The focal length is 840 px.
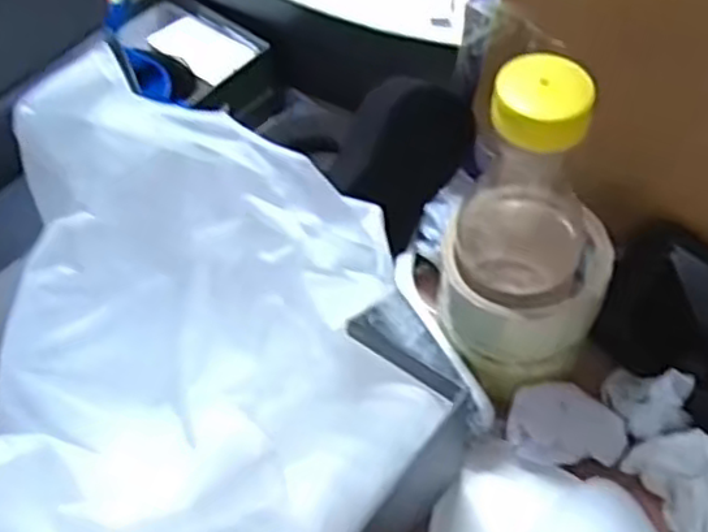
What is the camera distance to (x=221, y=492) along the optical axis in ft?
0.912

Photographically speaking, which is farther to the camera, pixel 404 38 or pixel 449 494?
pixel 404 38

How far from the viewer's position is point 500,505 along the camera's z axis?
42.7cm

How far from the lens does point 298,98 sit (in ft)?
2.025

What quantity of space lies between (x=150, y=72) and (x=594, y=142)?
0.988ft

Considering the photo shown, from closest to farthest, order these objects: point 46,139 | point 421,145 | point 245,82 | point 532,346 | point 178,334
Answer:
point 46,139 → point 178,334 → point 532,346 → point 421,145 → point 245,82

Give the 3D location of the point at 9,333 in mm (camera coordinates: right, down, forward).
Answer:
(-125, 25, 307)

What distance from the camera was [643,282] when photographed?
49.8 cm

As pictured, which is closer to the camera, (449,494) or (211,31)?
(449,494)

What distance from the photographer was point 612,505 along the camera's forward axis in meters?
0.412

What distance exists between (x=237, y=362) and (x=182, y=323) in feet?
0.088

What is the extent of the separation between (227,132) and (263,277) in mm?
61

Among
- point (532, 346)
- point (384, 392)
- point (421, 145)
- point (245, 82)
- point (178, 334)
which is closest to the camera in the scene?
point (178, 334)

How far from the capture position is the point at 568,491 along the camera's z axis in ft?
1.388

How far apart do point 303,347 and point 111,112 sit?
0.122m

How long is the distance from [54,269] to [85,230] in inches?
0.75

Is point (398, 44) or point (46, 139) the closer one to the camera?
point (46, 139)

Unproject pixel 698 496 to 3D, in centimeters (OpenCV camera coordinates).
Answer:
(16.7, 11.2, 40.2)

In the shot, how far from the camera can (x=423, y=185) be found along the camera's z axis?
0.492 m

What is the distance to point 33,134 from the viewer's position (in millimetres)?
299

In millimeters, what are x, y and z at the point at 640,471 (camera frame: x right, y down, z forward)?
(145, 104, 420)

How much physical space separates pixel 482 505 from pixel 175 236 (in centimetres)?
21.9

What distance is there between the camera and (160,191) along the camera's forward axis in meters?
0.312
